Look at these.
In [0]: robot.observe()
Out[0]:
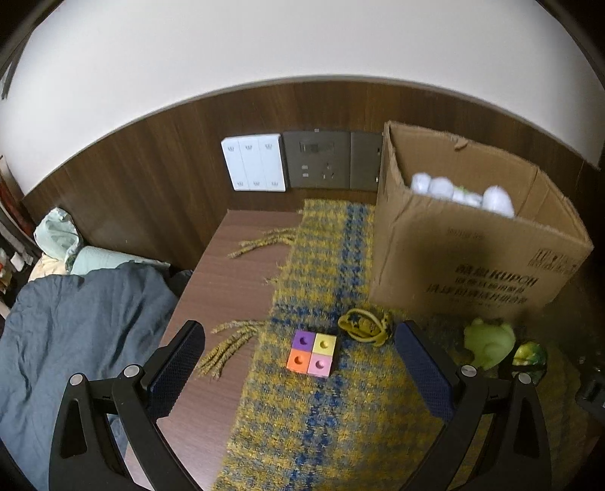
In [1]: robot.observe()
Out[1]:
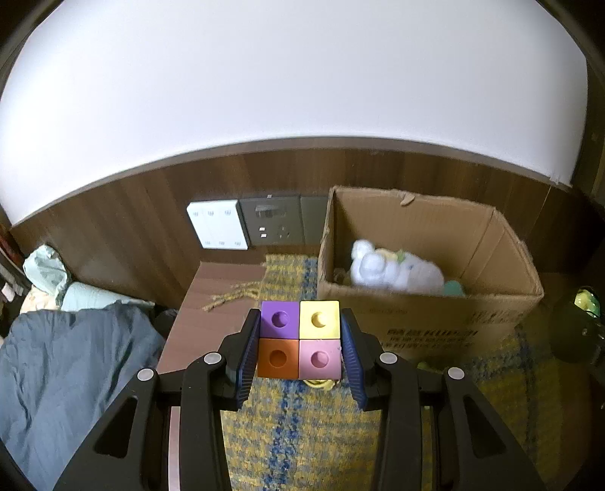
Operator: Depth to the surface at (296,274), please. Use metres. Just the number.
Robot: 0.365
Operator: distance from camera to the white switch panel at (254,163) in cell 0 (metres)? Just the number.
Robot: 0.295
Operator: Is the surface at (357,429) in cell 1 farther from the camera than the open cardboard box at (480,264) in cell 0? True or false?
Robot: True.
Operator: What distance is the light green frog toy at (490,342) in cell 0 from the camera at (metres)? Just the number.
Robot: 0.181
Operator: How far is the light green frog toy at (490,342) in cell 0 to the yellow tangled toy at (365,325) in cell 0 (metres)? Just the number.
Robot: 0.153
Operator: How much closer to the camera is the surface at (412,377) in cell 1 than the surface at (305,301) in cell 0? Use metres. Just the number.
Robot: 0.199
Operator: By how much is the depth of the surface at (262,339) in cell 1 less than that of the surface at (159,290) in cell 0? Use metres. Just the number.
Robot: 0.375
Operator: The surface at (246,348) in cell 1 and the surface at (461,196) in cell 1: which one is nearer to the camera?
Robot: surface at (246,348) in cell 1
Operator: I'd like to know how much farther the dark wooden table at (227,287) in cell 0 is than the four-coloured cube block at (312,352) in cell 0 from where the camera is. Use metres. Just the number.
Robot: 0.069
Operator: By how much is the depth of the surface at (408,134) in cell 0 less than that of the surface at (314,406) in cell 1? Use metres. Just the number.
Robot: 0.034
